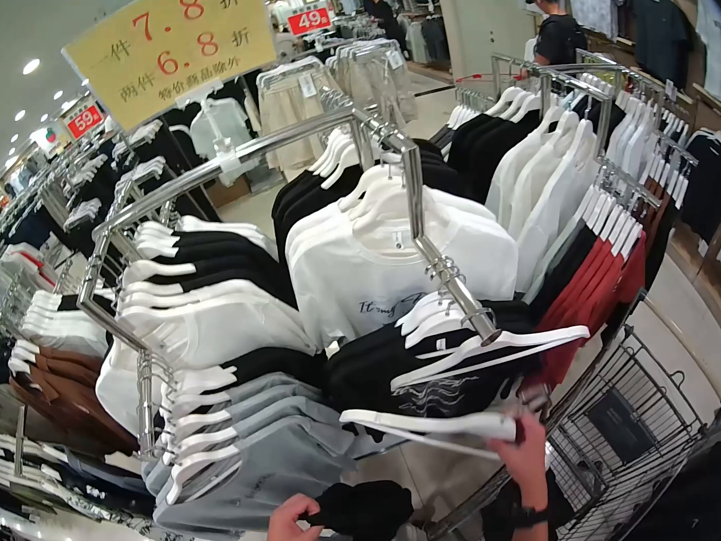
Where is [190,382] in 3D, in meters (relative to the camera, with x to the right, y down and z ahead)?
(-0.332, 0.226, 0.535)

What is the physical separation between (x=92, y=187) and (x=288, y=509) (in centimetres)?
218.6

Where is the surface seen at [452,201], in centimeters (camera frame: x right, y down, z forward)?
(18.3, -13.3, 59.2)

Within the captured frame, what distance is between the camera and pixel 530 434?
378mm

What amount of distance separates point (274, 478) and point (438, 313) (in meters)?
0.593

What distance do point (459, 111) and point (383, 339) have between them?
0.973 metres

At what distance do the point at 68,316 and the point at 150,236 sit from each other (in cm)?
41.8

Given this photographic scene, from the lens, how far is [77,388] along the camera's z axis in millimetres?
565

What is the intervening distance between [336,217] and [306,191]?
0.564 feet

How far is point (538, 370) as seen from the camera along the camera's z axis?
83.9 centimetres

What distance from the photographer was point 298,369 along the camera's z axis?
779 millimetres

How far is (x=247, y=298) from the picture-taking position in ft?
1.966

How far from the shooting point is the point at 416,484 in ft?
4.099

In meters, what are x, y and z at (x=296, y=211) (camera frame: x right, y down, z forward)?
(-0.151, -0.140, 0.731)

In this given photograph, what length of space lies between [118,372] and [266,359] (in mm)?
351

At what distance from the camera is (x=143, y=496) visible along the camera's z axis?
0.487m

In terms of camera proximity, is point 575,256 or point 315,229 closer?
point 315,229

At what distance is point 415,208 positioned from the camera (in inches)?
18.72

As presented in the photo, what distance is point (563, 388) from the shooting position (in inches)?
51.83
